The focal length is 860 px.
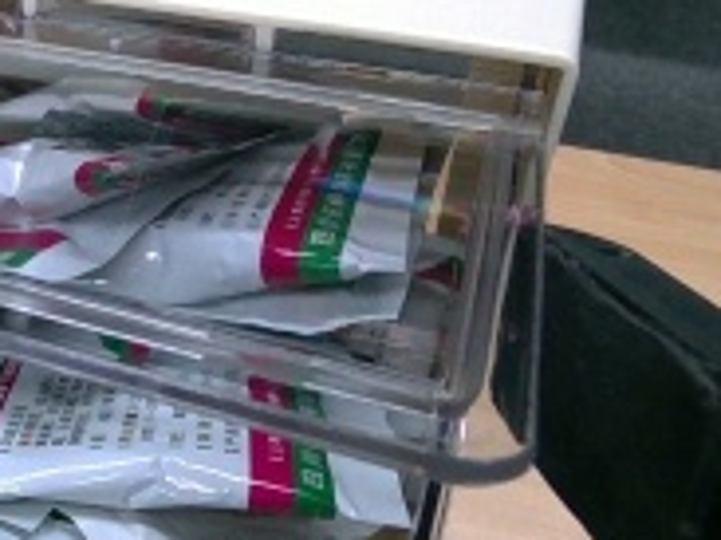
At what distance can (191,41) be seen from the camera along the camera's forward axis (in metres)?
0.146

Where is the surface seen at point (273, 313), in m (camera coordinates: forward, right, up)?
(0.149, -0.015, -0.007)

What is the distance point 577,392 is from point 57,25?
0.355ft

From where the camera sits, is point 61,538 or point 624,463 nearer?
point 624,463

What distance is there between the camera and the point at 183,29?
0.143 meters

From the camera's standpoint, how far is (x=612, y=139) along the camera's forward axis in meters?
1.465

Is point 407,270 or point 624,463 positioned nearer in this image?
point 624,463

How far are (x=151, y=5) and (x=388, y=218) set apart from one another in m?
0.054

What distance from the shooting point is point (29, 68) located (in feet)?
0.518

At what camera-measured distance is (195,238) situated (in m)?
0.149

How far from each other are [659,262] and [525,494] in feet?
0.486

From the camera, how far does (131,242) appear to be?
0.150 metres

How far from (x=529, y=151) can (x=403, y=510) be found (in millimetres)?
58

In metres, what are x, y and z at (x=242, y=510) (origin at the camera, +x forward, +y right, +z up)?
(0.135, -0.019, -0.038)

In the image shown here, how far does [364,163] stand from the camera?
15.9 cm

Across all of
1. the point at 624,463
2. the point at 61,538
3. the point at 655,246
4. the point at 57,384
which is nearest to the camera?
the point at 624,463

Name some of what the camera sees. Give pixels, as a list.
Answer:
- clear drawer organizer [439,368]

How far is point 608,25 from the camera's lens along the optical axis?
1.673 meters
